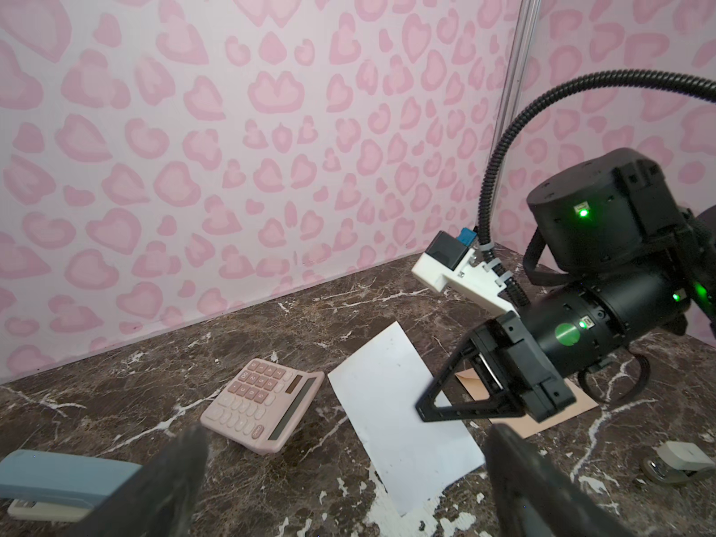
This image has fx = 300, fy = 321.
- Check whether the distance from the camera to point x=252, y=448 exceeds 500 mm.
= Nope.
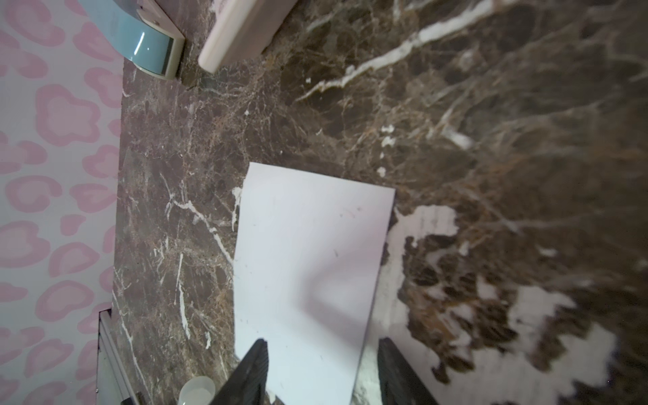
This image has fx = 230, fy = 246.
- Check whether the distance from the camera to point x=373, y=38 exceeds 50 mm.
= Yep.
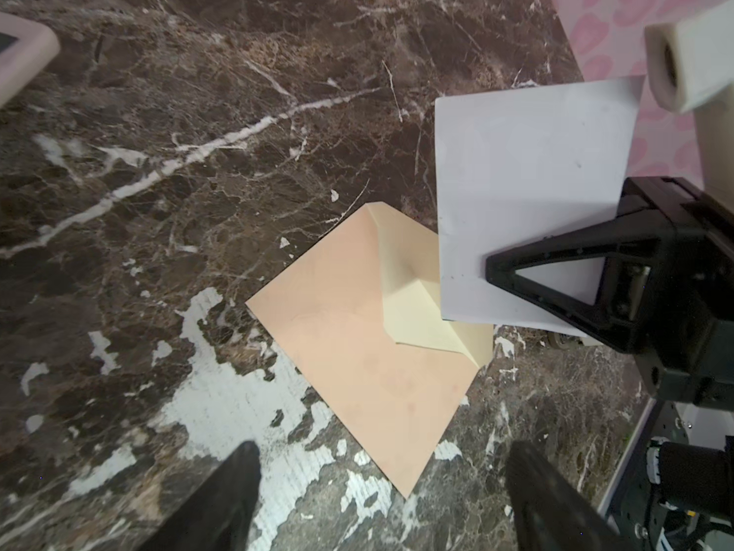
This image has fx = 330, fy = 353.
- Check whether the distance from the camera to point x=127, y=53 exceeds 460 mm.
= Nope.
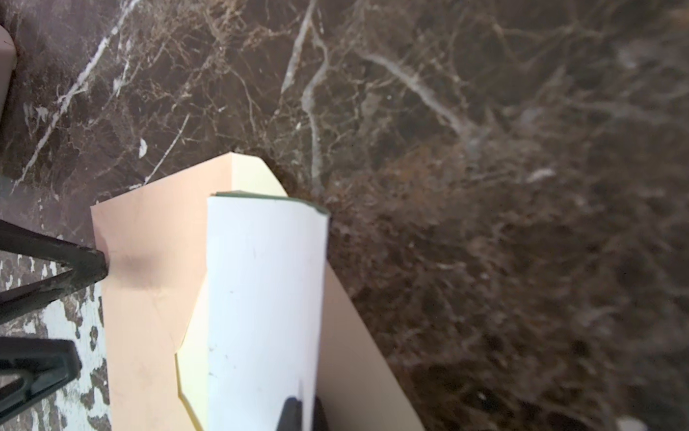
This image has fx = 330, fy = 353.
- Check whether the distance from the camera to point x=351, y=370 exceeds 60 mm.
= Yep.
